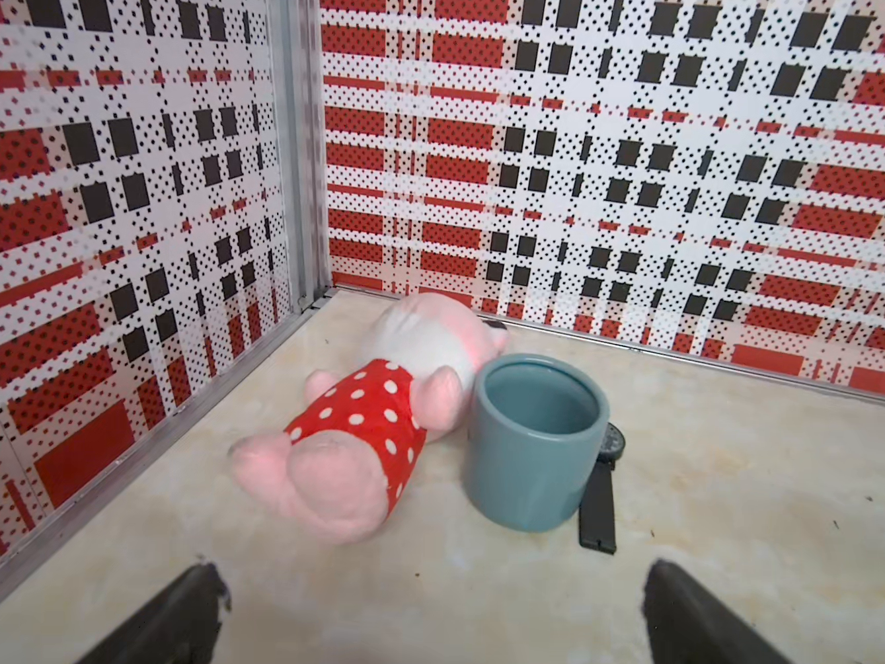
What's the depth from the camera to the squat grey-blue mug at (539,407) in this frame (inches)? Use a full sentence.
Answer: In this image, the depth of the squat grey-blue mug at (539,407) is roughly 11.6 in.
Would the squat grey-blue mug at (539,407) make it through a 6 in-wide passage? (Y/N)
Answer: Y
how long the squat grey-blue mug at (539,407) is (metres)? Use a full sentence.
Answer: Measured along its longest side, the squat grey-blue mug at (539,407) is about 0.100 m.
